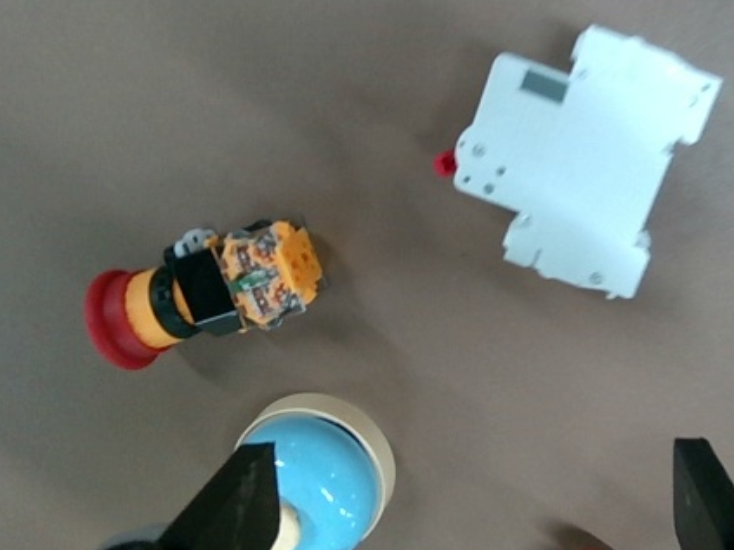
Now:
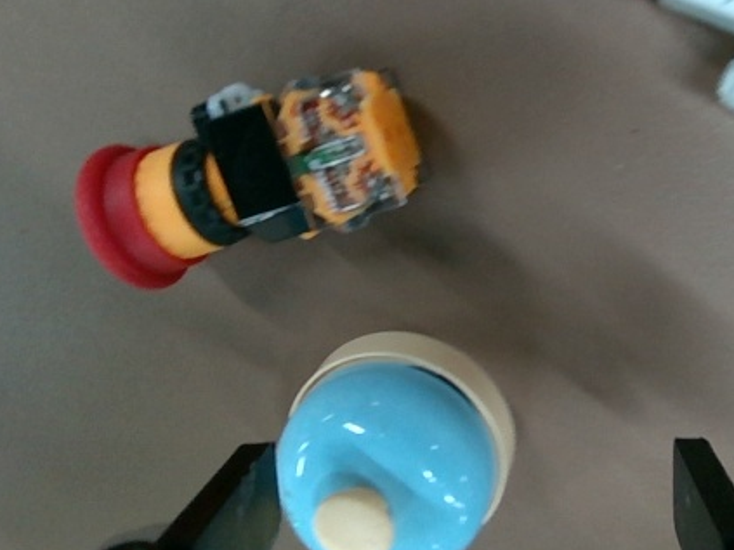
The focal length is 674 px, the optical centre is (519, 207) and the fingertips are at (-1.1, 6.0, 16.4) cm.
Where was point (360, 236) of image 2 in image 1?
[281, 327]
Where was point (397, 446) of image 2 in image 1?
[306, 475]
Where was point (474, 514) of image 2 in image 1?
[361, 520]
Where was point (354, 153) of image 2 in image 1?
[272, 278]
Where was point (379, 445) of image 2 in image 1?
[294, 474]
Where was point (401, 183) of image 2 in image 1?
[303, 296]
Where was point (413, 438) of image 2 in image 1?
[318, 468]
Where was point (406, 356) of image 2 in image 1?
[314, 411]
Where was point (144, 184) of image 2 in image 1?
[131, 297]
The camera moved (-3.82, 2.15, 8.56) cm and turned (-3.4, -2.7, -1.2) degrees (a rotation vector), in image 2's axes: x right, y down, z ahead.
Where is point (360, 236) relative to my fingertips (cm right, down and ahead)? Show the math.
Same point in image 1: (281, 327)
Lens distortion: small
With the camera's turn undone = (281, 327) rotated by (3.4, 2.7, 1.2) degrees = (316, 280)
Parallax in x = 316 - 360 = -44 px
Pixels from centre = 316 - 519 = -203 px
Depth = (focal length * move right - pixels from centre * move ahead) / parallax = (674 * (-3.82) - (-203) * 8.56) / (-44) = (-2574.68 - (-1737.68)) / (-44) = -837 / (-44) = 19.0 cm
Right of the camera = (x - centre x) * depth / focal length = (360 - 519) * 19.0 / 674 = -4.5 cm
Down from the camera = (y - centre y) * depth / focal length = (236 - 207) * 19.0 / 674 = 0.8 cm
Offset = (right, down, depth) - fingertips = (-4.5, 0.8, 19.0) - (-1.1, 6.0, 16.4) = (-3.4, -5.2, 2.6) cm
If I closed now, would that point be between the fingertips? no
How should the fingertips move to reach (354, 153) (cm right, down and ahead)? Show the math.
Same point in image 1: (272, 278)
Lens distortion: small
With the camera's turn undone = (272, 278) rotated by (3.4, 2.7, 1.2) degrees = (307, 232)
Parallax in y = 232 - 153 = 79 px
Pixels from centre = 232 - 207 = 25 px
Depth = (focal length * move down - pixels from centre * move ahead) / parallax = (674 * 2.15 - 25 * 8.56) / 79 = (1449.1 - 214) / 79 = 1235.1 / 79 = 15.6 cm
Right of the camera = (x - centre x) * depth / focal length = (354 - 519) * 15.6 / 674 = -3.8 cm
Down from the camera = (y - centre y) * depth / focal length = (153 - 207) * 15.6 / 674 = -1.2 cm
Offset = (right, down, depth) - fingertips = (-3.8, -1.2, 15.6) - (-1.1, 6.0, 16.4) = (-2.7, -7.2, -0.8) cm
If I closed now, would that point be between the fingertips? no
